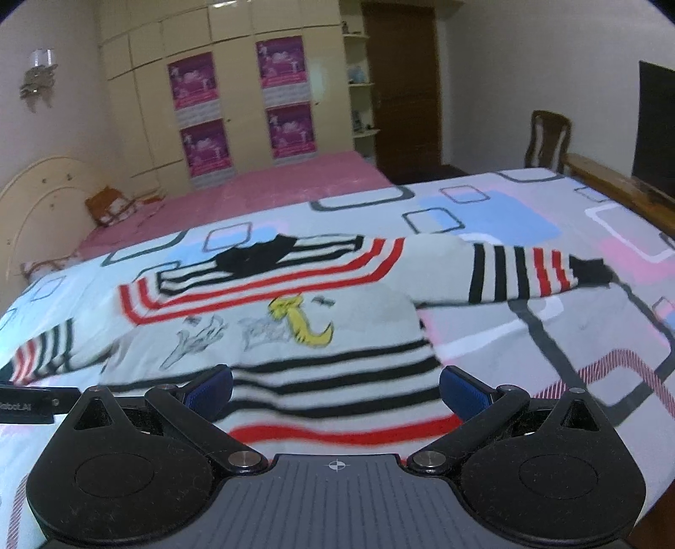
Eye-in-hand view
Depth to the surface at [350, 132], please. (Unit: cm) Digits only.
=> 260
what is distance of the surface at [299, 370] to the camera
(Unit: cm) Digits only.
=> 33
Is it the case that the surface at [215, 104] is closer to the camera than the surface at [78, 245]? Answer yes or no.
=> No.
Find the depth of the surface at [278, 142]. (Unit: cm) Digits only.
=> 248
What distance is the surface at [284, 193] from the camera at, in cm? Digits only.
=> 157
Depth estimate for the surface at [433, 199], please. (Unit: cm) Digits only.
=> 69
